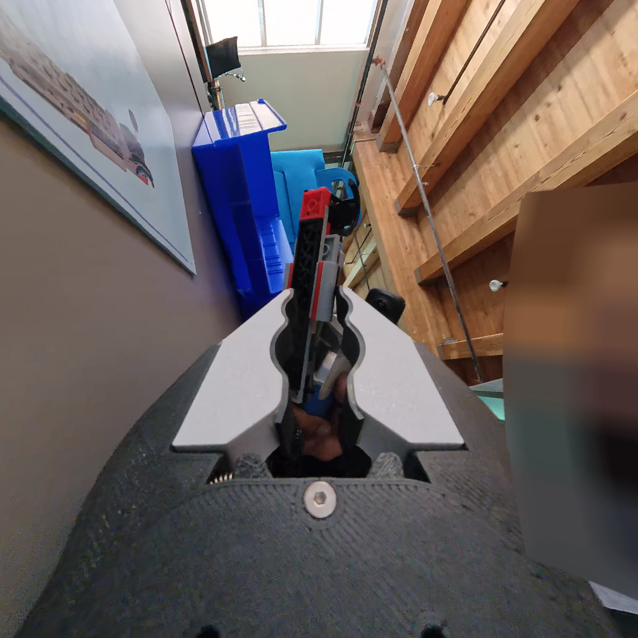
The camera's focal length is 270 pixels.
What's the camera's distance to the spot at pixel x=479, y=292? In meters, please. Roughly 3.44 m
Please identify which of the spot at pixel x=494, y=506 and the spot at pixel x=351, y=31 is nearest the camera. The spot at pixel x=494, y=506
How far from the camera would you say the spot at pixel x=398, y=539 is? In meters, please. Roughly 0.05 m
What's the camera's distance to the spot at pixel x=464, y=86? In meters, please. Roughly 3.09 m
What is the distance between the camera and the spot at pixel x=555, y=135? In meters, please. Roughly 2.27 m
From this vantage point, how far off is the spot at pixel x=546, y=177? In meters, please. Roughly 2.12 m
Not the pixel distance, the real one: how far is the spot at pixel x=464, y=86 from the spot at pixel x=351, y=31? In meters, please. Roughly 1.68 m
